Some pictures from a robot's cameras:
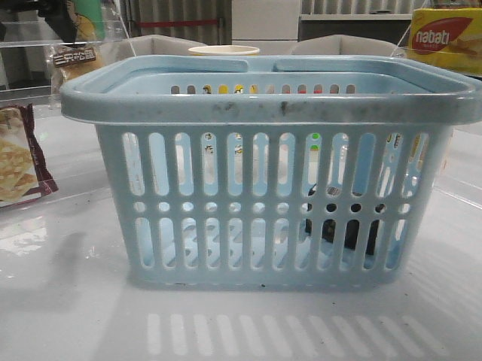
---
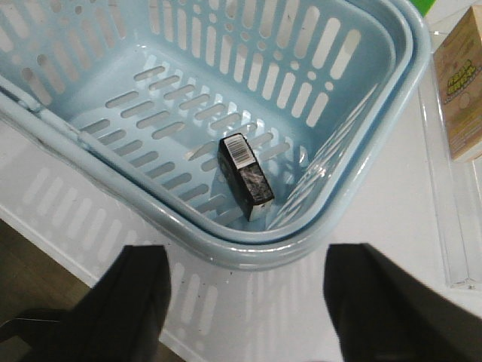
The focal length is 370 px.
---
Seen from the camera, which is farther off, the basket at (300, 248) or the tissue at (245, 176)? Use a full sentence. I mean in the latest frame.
As for the basket at (300, 248) and the tissue at (245, 176), the farther away is the tissue.
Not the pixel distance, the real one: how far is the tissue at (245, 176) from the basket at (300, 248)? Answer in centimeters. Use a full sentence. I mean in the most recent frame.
Taking depth into account, the tissue at (245, 176) and the basket at (300, 248) are 15.4 cm apart.
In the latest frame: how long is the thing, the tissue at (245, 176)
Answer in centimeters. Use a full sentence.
From one end to the other, the tissue at (245, 176) is roughly 7.6 cm.
